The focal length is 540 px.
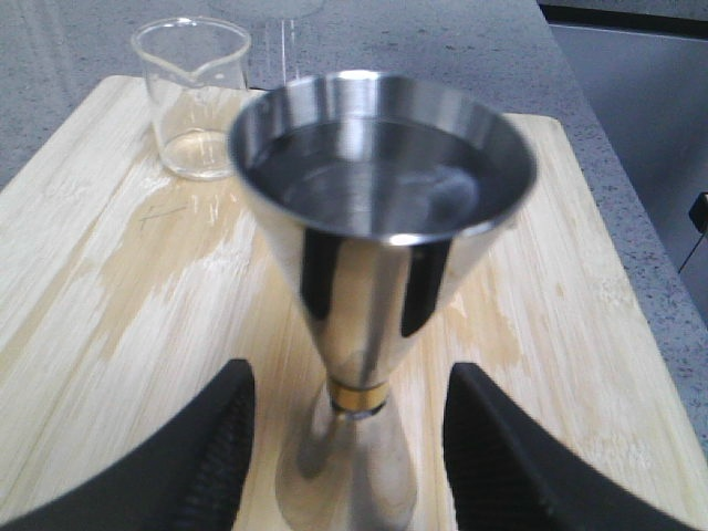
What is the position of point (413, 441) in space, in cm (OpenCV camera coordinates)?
(1.9, 6.4, 17.7)

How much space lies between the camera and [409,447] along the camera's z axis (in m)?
0.17

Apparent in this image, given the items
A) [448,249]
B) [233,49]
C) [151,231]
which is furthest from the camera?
[233,49]

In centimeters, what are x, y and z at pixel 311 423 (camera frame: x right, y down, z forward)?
(-1.1, 4.8, 14.5)

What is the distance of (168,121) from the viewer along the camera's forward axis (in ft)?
0.82

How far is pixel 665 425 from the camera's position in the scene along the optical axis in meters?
0.19

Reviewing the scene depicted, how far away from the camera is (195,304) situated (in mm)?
207

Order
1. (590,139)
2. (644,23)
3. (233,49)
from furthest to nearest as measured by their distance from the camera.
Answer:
(644,23) → (590,139) → (233,49)

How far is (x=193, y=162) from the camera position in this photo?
0.27m

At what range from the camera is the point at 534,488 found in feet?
0.23

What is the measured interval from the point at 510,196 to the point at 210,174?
0.20 meters

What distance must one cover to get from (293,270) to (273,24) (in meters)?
0.43

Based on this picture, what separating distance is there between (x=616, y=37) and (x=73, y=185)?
0.69 metres

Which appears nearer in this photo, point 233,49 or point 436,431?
point 436,431

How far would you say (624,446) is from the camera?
0.18m

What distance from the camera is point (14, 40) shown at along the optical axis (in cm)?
40.7

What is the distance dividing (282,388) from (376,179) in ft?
0.34

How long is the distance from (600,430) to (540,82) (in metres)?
0.31

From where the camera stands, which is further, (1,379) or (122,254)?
(122,254)

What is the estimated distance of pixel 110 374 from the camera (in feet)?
0.59

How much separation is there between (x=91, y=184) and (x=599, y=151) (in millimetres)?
299

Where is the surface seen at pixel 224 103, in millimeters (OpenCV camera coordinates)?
(-60, -64, 249)

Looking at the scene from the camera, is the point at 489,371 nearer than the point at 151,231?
Yes
